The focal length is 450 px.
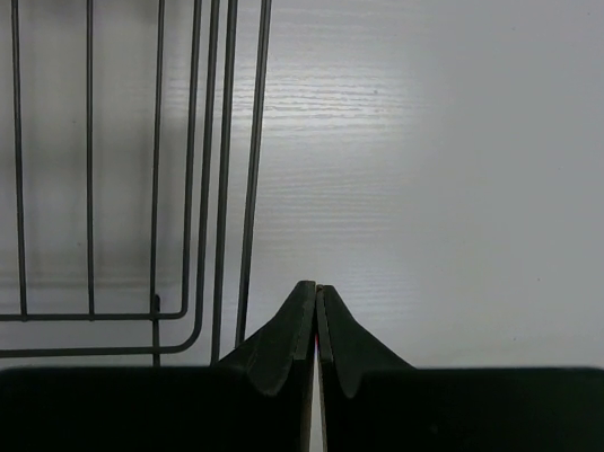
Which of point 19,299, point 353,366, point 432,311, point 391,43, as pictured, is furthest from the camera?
point 432,311

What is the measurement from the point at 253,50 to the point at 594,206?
26.8cm

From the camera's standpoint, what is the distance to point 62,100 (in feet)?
0.736

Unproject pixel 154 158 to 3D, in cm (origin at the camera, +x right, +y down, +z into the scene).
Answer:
(-7.8, -3.6, 23.8)

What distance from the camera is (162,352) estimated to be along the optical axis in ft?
0.859

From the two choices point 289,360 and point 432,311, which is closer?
point 289,360

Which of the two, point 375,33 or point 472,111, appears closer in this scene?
point 375,33

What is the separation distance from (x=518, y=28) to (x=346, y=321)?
0.260m

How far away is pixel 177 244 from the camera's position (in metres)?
0.252

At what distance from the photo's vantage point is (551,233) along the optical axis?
31.3 cm

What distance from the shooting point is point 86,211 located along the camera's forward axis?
0.237 metres

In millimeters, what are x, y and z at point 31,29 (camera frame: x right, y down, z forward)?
(-129, -94, 215)

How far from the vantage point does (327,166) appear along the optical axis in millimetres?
264

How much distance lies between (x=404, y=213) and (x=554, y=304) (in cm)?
15.0

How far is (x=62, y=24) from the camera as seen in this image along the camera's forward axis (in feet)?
0.714

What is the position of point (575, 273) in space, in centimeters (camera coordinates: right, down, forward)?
(20.7, 3.6, 32.6)

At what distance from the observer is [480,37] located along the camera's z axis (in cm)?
27.1

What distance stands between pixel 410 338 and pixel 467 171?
11.9 cm

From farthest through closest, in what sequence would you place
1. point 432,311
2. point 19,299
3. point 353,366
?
point 432,311, point 19,299, point 353,366

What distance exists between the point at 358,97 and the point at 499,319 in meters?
0.191

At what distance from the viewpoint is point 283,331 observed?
0.098m

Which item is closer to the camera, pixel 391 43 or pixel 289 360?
pixel 289 360

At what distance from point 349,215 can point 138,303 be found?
0.436 ft
